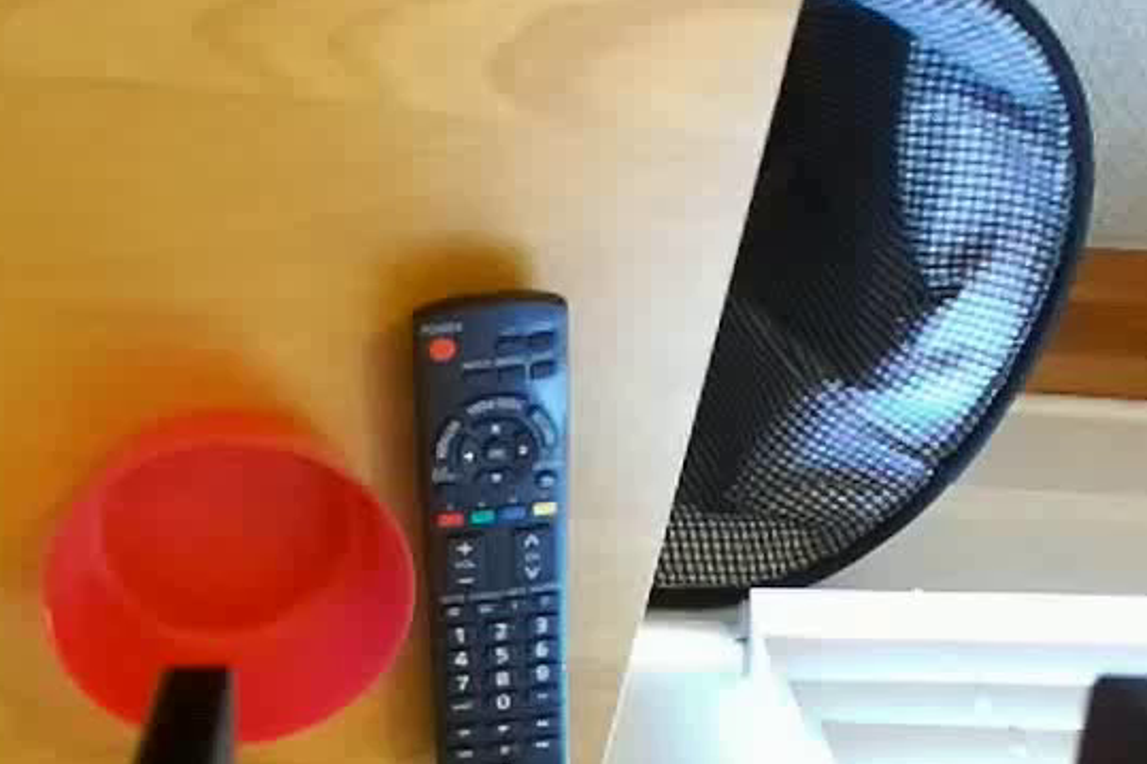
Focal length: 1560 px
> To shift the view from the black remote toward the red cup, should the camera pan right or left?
left
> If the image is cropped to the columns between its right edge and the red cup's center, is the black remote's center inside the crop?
yes
